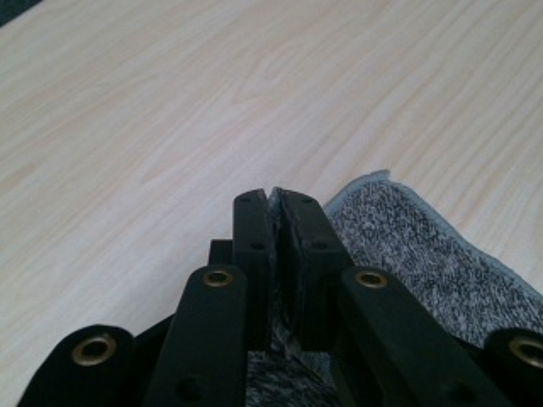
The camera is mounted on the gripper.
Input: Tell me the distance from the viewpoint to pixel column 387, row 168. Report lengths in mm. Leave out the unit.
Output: 209
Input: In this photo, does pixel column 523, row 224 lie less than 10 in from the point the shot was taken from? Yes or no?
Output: yes
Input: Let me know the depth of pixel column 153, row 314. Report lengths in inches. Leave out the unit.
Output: 6.8
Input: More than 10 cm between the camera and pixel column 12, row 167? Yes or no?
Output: yes
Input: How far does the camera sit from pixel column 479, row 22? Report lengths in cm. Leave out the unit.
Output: 25.4
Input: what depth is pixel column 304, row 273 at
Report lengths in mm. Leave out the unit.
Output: 81
